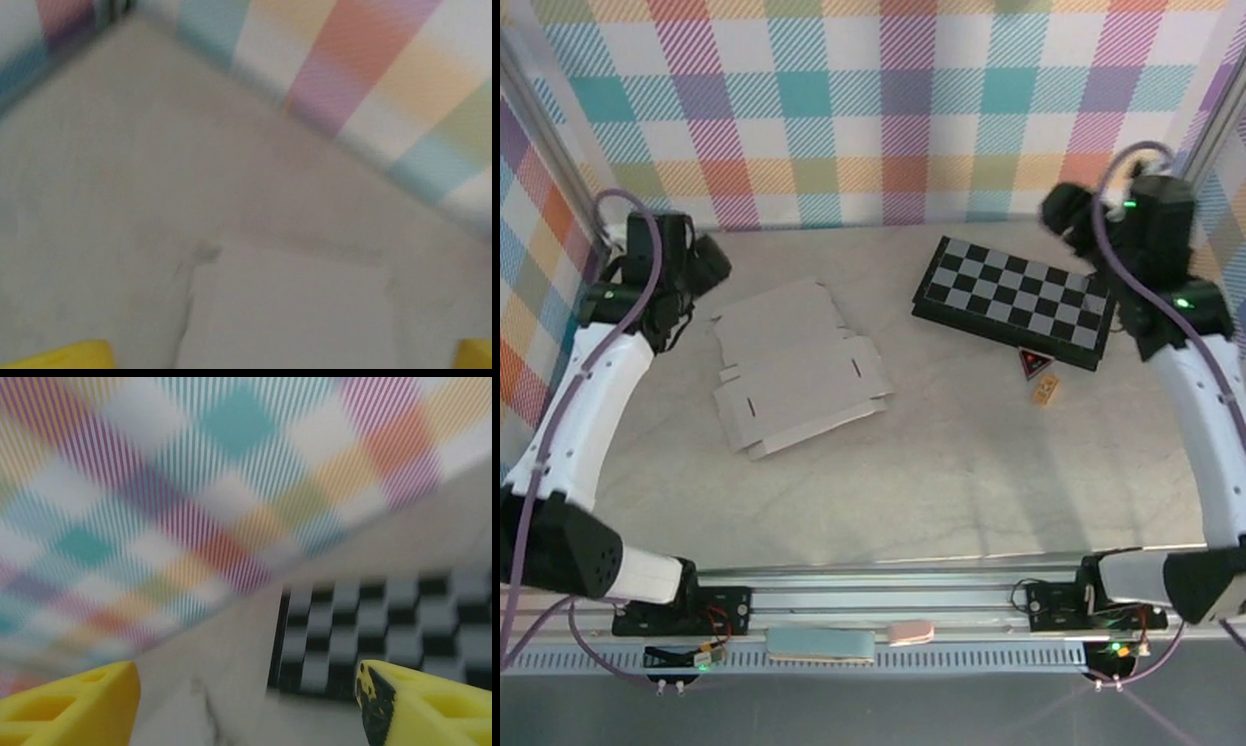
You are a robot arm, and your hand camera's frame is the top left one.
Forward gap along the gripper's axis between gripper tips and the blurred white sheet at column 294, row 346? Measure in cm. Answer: 21.9
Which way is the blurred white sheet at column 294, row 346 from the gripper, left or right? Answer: right
